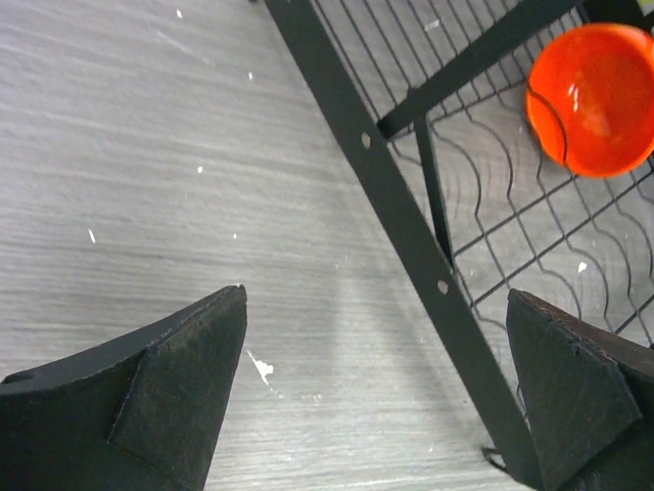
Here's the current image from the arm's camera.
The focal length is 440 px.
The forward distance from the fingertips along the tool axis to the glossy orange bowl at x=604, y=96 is 23 centimetres.
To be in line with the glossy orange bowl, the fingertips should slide 18 centimetres right.
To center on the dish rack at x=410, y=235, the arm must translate right.
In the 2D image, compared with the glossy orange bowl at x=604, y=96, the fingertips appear lower.
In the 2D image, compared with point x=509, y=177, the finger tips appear lower.
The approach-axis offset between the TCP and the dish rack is 10 centimetres.
